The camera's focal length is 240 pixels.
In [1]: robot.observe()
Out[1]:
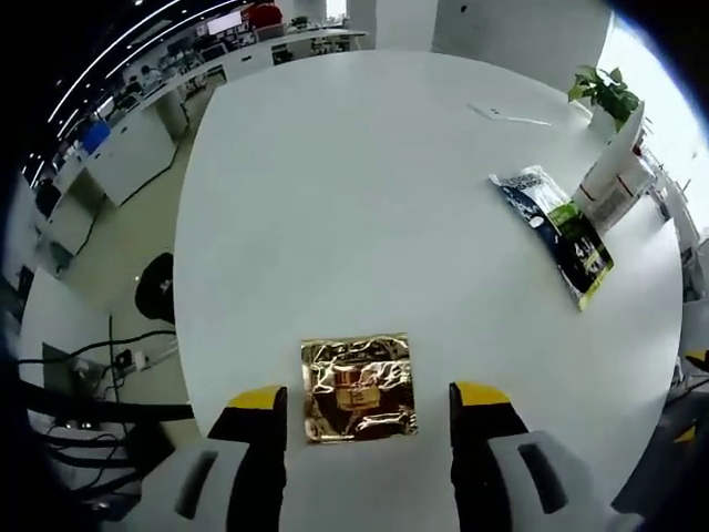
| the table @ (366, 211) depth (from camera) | 170 mm |
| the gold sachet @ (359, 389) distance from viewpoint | 119 mm |
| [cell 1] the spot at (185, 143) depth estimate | 1545 mm |
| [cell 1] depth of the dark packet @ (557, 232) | 164 mm |
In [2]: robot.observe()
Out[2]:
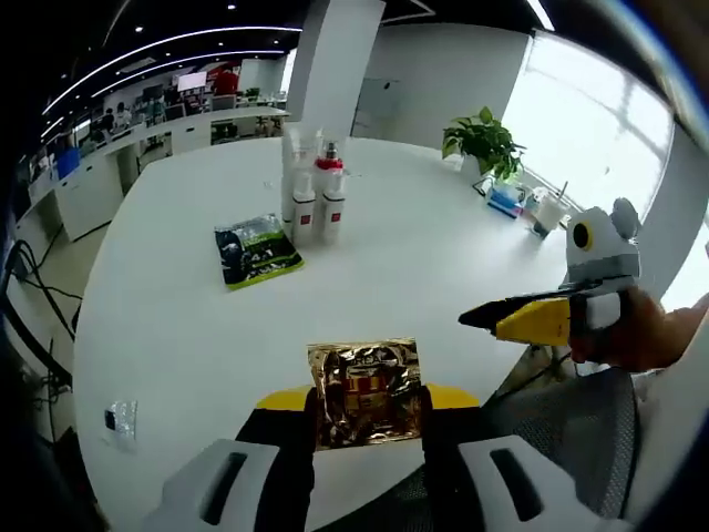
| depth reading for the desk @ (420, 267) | 372 mm |
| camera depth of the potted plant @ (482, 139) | 769 mm |
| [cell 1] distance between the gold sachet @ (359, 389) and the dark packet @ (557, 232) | 220 mm |
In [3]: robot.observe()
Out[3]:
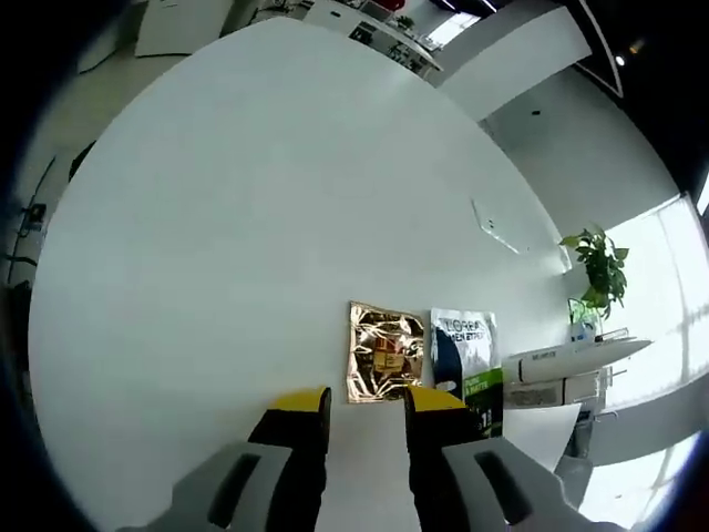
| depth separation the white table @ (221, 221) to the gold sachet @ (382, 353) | 33 mm |
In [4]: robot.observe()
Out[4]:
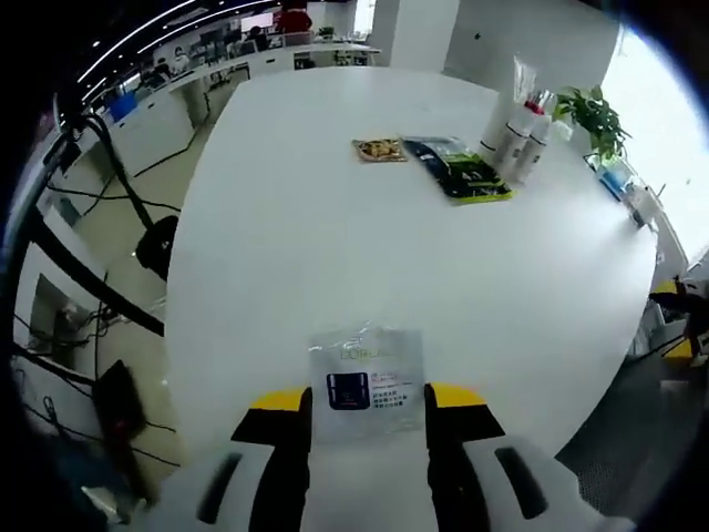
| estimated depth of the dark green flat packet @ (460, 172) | 258 mm |
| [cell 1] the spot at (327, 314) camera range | 137 mm |
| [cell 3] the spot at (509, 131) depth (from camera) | 2110 mm |
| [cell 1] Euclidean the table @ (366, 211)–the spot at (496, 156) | 180 mm |
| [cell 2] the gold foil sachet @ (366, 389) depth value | 108 mm |
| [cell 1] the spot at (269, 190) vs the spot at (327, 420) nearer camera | the spot at (327, 420) |
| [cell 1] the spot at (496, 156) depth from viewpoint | 211 mm |
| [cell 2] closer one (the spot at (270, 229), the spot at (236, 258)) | the spot at (236, 258) |
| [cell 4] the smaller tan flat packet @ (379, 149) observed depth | 270 mm |
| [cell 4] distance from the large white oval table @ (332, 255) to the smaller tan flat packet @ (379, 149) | 178 mm |
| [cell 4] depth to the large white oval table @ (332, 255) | 185 mm |
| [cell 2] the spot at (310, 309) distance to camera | 269 mm |
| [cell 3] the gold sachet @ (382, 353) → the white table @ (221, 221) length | 124 mm |
